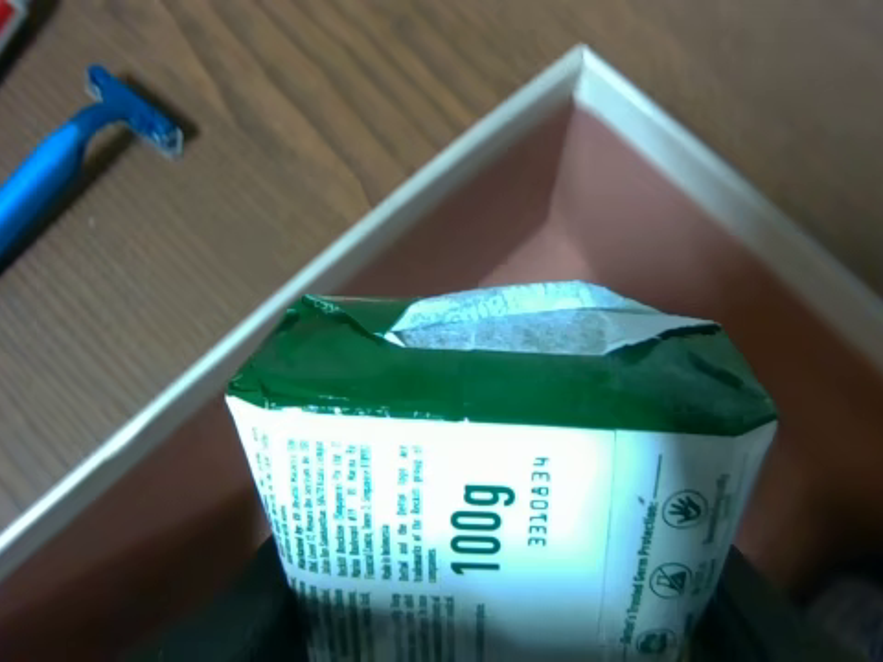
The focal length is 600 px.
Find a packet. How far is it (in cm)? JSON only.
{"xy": [504, 434], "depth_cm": 5.5}
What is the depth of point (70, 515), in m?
0.11
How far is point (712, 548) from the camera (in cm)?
6.0
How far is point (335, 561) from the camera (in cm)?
6.2
